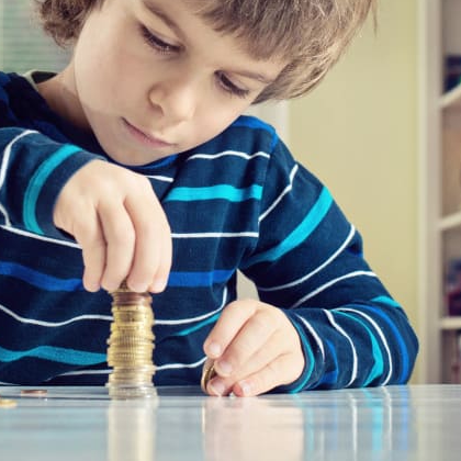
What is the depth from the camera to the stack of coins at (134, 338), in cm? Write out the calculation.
Edge pixels: (128, 290), (131, 398)
Physical size parallel to the image plane ≈ 6.6 cm
Size in the image = √((131 - 128)² + (398 - 290)²) = 108 px
Focal length ≈ 1320 px
Depth = focal length × physical size / size in the image = 1320 × 6.6 / 108 = 80.7 cm
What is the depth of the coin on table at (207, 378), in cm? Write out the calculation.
Edge pixels: (210, 359), (205, 393)
Physical size parallel to the image plane ≈ 2.2 cm
Size in the image = √((210 - 205)² + (393 - 359)²) = 34 px
Depth = focal length × physical size / size in the image = 1320 × 2.2 / 34 = 85.4 cm
